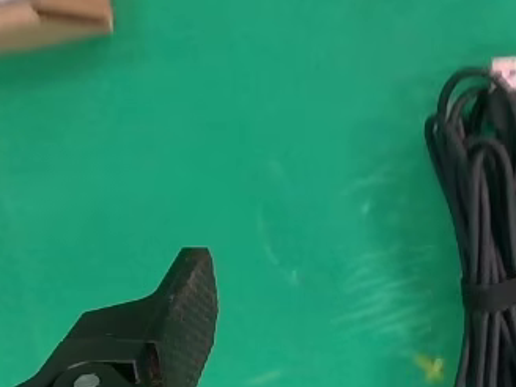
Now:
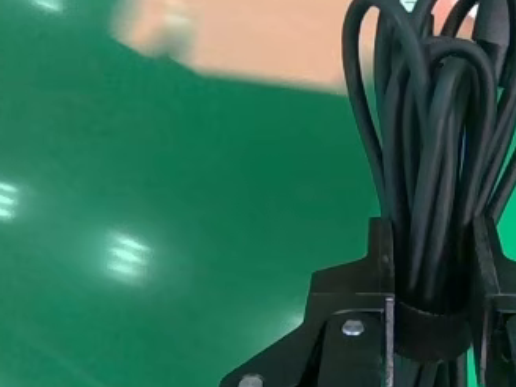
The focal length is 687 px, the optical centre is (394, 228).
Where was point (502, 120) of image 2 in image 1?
moved
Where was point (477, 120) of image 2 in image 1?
moved
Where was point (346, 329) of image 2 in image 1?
on the gripper
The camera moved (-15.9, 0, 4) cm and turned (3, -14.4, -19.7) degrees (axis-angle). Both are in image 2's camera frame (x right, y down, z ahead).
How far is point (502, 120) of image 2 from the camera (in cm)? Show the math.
Same point in image 1: it moved, so can't triangulate
Depth ≈ 15.7 cm
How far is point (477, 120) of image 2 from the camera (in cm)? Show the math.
Same point in image 1: it moved, so can't triangulate
Depth ≈ 15.3 cm
